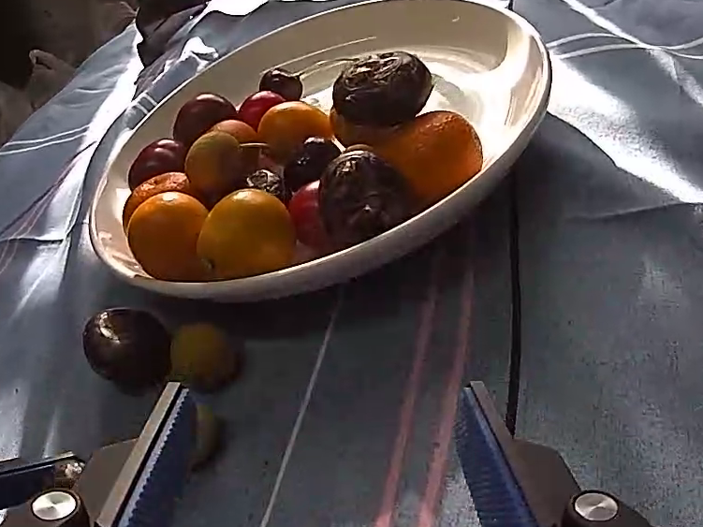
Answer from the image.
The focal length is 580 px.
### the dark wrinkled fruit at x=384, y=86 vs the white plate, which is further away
the white plate

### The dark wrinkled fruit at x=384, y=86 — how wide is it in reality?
1.6 inches

